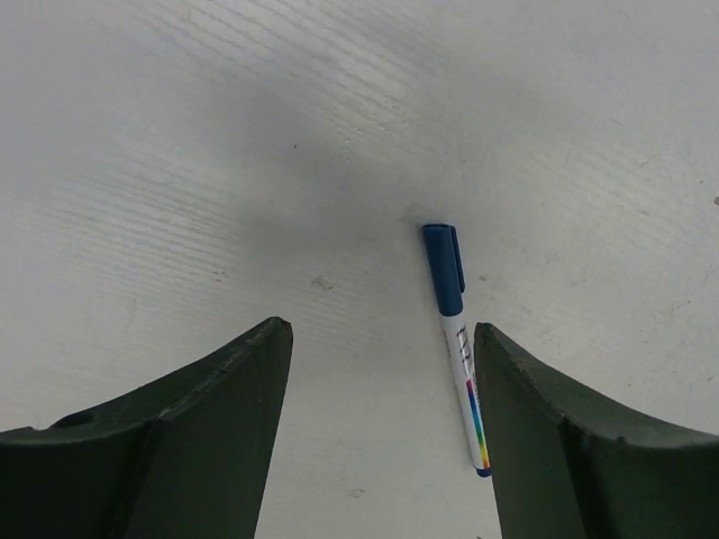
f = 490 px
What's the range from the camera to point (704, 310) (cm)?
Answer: 24.1 centimeters
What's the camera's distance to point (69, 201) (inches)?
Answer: 7.3 inches
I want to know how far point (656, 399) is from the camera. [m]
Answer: 0.259 meters
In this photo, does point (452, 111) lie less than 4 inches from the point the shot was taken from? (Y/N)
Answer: N
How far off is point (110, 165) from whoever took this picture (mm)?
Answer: 182 millimeters
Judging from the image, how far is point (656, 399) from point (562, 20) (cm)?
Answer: 20.6 centimeters
